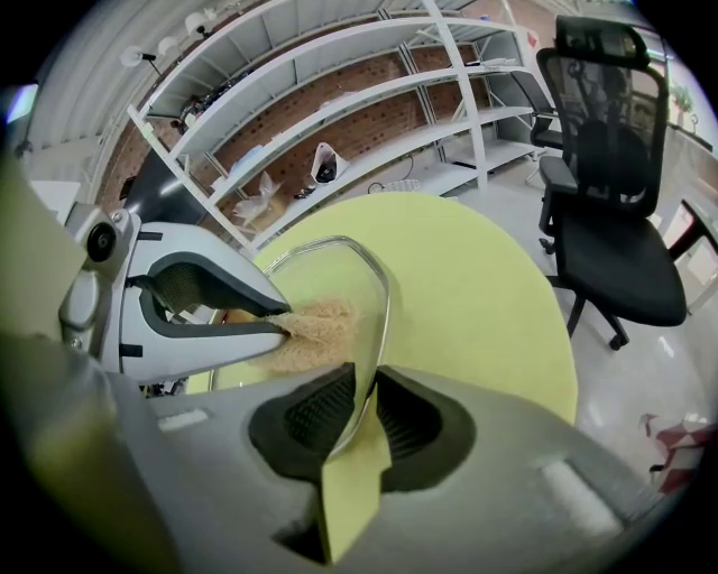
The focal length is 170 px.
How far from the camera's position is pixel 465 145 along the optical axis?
5.079 ft

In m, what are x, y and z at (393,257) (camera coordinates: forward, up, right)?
(0.183, 0.026, 0.032)

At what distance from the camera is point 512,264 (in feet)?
0.377

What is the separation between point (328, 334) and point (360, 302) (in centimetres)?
6.7

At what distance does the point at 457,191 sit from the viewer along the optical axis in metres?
1.428

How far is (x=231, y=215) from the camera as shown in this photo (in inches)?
55.96

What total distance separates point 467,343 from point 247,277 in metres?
0.154

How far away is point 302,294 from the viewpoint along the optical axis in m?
0.222

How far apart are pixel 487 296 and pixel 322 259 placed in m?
0.210

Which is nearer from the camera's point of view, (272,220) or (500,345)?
(500,345)

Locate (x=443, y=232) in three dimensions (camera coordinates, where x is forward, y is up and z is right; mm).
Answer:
(171, 53, 86)

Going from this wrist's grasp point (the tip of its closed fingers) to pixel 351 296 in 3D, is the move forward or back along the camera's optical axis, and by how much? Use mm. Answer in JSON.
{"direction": "forward", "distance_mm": 68}

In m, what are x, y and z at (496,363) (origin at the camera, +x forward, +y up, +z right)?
(0.086, -0.053, 0.085)

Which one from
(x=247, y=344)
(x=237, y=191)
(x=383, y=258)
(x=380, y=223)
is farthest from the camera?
(x=237, y=191)

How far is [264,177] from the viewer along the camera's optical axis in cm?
95.9

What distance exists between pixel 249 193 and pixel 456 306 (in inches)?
75.86

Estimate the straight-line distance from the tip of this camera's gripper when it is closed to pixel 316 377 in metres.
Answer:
0.031

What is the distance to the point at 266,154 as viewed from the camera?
78.8cm

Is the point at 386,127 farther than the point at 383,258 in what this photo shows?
Yes

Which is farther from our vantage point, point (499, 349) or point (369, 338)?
point (369, 338)

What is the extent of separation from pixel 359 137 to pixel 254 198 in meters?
1.156

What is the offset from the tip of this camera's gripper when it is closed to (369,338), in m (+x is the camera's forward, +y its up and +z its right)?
(0.036, 0.004, 0.012)

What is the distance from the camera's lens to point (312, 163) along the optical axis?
140.6 centimetres

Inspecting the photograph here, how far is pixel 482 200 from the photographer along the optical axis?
1.231 metres

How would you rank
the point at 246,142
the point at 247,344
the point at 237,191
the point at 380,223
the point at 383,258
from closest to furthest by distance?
the point at 247,344 < the point at 383,258 < the point at 380,223 < the point at 246,142 < the point at 237,191

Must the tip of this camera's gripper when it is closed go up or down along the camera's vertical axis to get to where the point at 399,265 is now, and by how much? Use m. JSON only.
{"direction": "up", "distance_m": 0.070}

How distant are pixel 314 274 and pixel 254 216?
1097 mm
